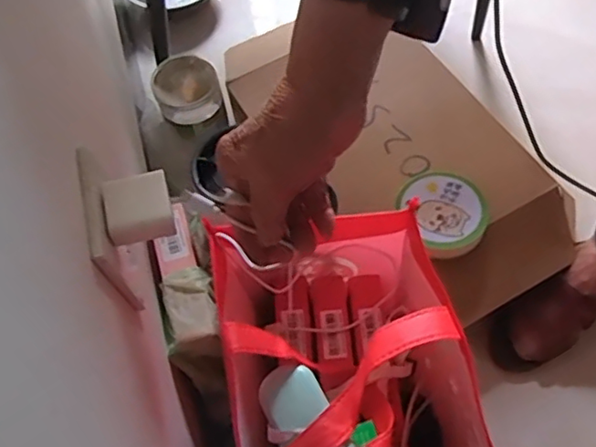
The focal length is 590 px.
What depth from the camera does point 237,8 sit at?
102.2 cm

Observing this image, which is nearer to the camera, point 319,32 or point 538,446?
point 319,32

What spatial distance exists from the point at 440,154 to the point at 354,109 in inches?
15.97

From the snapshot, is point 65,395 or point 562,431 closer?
point 562,431

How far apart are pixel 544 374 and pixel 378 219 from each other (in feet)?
1.134

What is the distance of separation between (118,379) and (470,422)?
714 mm

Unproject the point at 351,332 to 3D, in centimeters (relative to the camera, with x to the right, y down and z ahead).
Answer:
(4.8, 9.8, 52.9)

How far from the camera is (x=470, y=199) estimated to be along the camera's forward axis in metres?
0.629

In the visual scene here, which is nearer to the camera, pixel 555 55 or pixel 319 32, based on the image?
pixel 319 32

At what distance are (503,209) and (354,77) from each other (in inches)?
16.27

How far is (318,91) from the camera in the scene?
299 mm

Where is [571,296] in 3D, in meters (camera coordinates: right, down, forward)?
(0.302, 0.081, 0.648)

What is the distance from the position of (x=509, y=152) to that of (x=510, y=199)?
60mm

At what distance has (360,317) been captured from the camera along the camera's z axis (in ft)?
1.753

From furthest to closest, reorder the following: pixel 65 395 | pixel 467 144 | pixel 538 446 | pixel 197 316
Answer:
1. pixel 65 395
2. pixel 467 144
3. pixel 538 446
4. pixel 197 316

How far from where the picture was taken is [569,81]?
2.906 feet

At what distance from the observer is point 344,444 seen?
0.393m

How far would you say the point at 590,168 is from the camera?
824mm

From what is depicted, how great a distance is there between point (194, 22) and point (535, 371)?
0.698 m

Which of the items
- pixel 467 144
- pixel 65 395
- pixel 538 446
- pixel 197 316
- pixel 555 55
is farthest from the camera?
pixel 65 395

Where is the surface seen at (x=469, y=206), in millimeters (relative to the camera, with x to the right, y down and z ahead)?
(183, -18, 626)

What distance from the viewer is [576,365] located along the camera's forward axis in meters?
0.651

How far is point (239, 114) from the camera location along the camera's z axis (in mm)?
807
